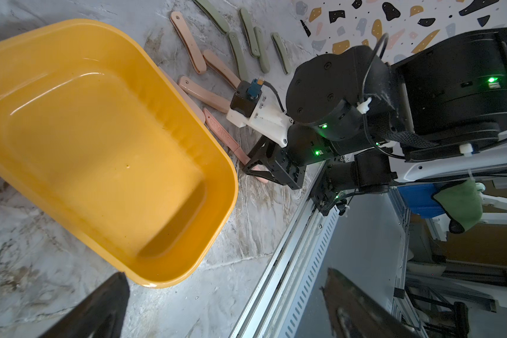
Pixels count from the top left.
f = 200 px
<question>Gripper vs the yellow tub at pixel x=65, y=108 in the camera picture: move up or move down to point straight at it? Answer in JSON.</question>
<answer>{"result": "up"}</answer>
<question>lateral offset of the yellow tub from the end effector's fingertips. Use centimetres. A rough figure will do. Answer in JSON. Count right as positive.</question>
<answer>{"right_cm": -18}</answer>
<question>How far forward must the end effector still travel before its fingertips draw level with the yellow tub in centimetres? A rough figure will do. Answer in JSON.</question>
<answer>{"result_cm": 16}</answer>
